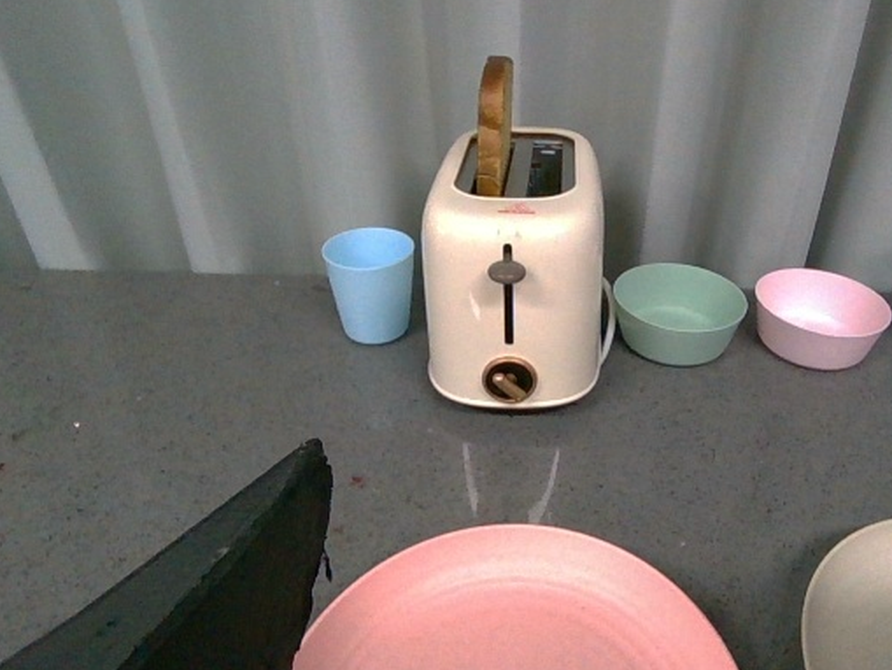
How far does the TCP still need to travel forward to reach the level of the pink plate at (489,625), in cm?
18 centimeters forward.
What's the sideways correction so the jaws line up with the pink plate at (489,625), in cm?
About 4 centimeters to the left, I think.
